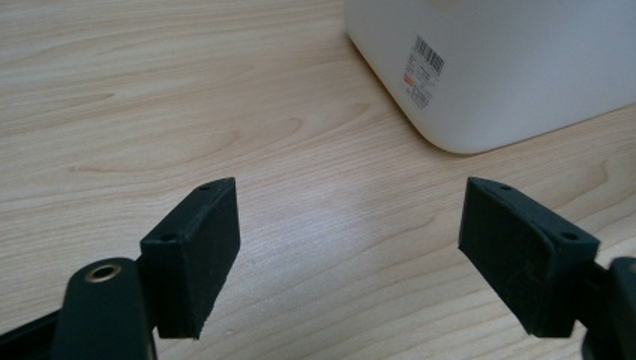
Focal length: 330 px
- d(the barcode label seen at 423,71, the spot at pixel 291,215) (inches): 4.3
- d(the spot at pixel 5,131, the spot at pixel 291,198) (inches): 7.2
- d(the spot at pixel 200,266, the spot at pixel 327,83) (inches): 7.7
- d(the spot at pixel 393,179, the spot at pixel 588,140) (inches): 6.0
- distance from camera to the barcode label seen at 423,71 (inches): 7.1
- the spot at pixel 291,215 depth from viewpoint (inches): 7.2
